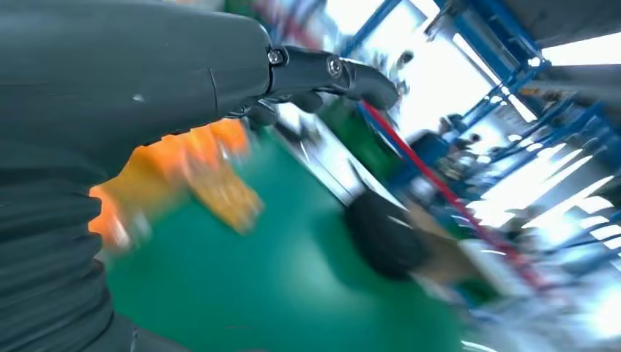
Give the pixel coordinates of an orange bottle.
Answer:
(157, 157)

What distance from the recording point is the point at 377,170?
2.699m

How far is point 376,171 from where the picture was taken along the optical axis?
270.2 centimetres
